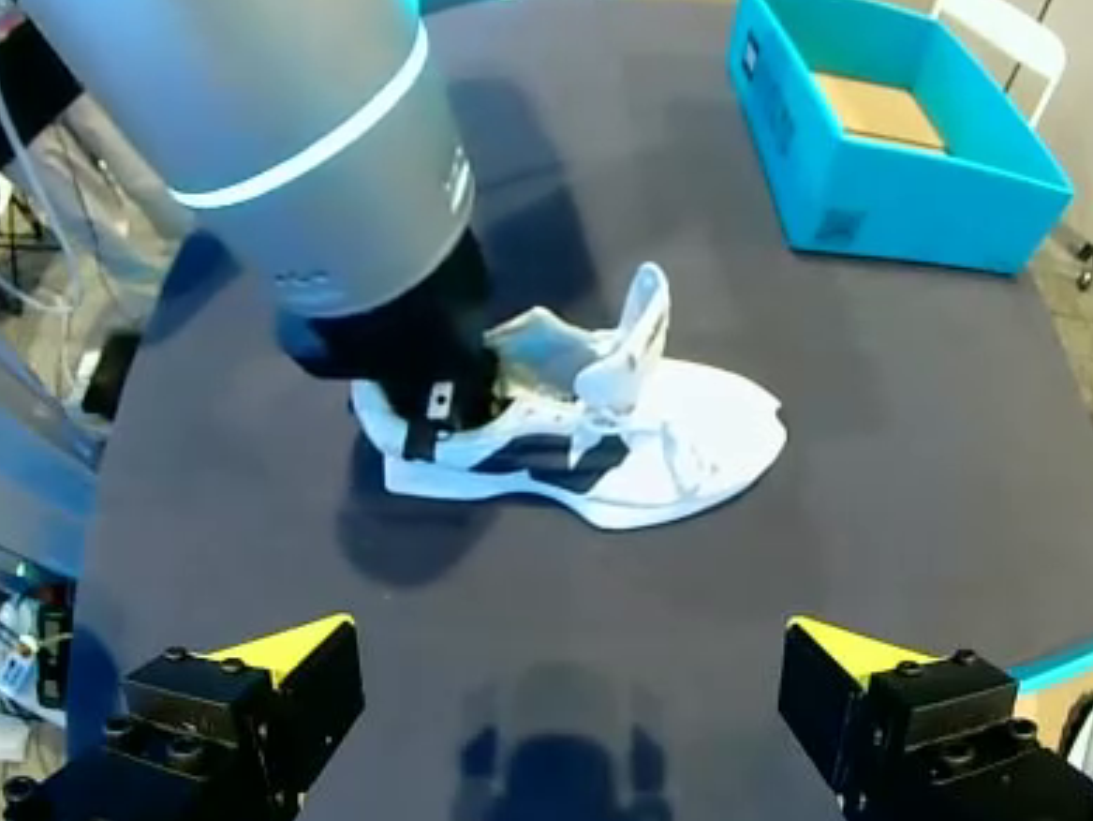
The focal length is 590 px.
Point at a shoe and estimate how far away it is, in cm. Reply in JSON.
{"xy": [630, 437], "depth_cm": 36.4}
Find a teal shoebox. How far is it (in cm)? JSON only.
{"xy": [973, 206], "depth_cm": 44.7}
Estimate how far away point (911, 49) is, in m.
0.621
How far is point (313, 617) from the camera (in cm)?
37.1
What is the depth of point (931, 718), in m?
0.067
